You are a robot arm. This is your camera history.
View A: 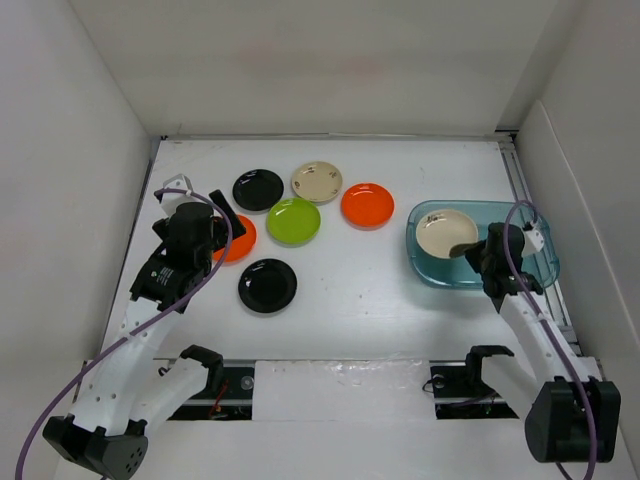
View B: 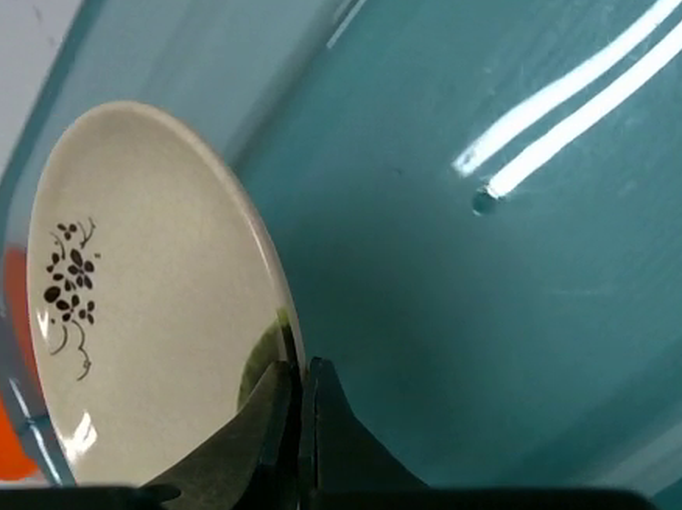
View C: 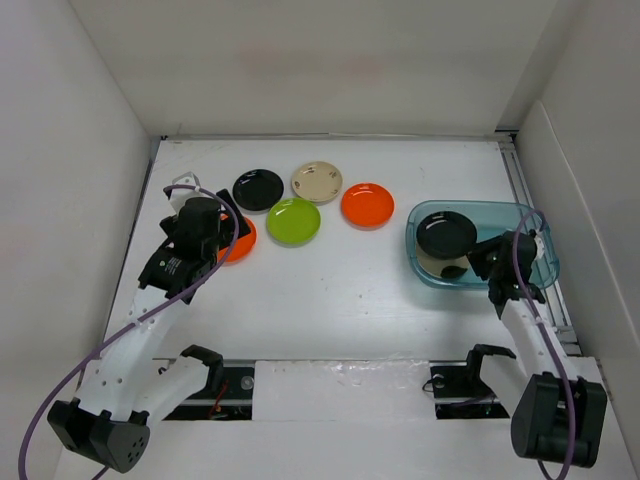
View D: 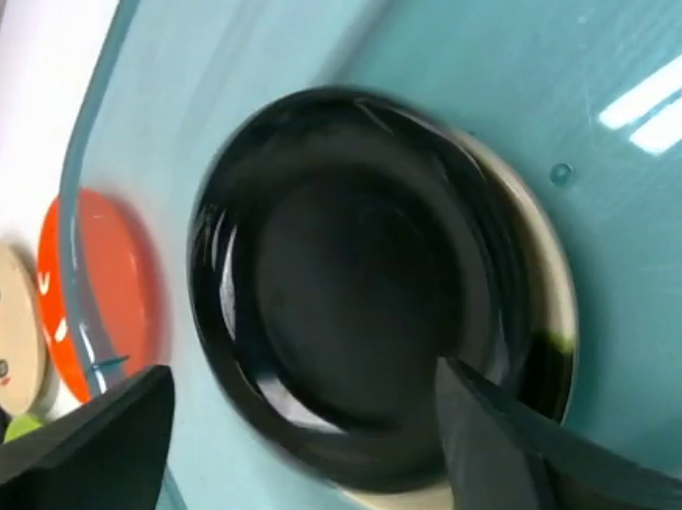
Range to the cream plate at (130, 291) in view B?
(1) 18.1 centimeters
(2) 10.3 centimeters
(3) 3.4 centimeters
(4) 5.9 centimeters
(1) 18.1 centimeters
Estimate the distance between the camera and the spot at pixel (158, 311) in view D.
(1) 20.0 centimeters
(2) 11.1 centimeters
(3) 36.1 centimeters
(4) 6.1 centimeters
(3) 36.1 centimeters
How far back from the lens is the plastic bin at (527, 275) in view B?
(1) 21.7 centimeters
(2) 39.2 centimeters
(1) 21.7 centimeters
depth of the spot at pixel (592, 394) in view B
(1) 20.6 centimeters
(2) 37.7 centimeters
(1) 20.6 centimeters
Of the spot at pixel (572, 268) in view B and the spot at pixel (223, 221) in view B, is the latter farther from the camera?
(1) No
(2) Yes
(1) No
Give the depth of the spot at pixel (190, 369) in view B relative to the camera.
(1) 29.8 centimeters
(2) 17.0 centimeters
(2) 17.0 centimeters
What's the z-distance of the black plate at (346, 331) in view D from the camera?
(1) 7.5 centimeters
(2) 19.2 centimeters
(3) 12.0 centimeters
(2) 19.2 centimeters
